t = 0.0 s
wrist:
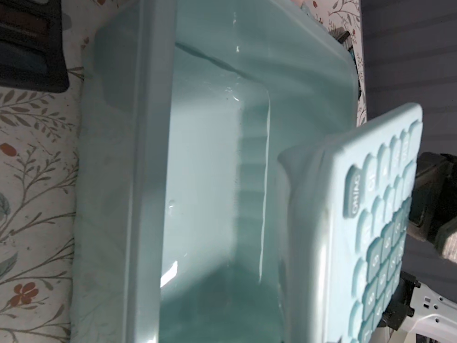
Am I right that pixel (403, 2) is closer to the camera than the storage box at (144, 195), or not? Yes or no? No.
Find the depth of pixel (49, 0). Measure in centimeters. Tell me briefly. About 23.8 cm.
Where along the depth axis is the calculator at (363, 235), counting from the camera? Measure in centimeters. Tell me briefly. Roughly 10.6 cm.
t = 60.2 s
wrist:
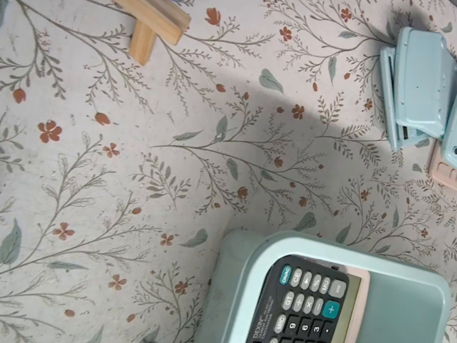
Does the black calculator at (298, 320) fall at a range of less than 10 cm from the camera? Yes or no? No.
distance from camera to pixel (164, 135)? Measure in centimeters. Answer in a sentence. That's 32.1 cm.
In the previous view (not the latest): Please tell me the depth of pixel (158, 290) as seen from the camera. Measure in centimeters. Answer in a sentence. The depth is 15.1 cm.
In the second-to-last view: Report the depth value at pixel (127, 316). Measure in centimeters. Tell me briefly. 14.9 cm or so.
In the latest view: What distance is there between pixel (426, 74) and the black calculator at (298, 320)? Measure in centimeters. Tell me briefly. Somewhere around 30.7 cm.
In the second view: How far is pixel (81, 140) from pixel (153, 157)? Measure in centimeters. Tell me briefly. Looks like 5.7 cm.
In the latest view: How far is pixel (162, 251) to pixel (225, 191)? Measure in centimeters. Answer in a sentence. They're about 8.2 cm apart.
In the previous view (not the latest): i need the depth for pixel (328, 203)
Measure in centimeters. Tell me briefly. Looks like 7.5 cm.
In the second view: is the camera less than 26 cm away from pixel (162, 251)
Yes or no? No.
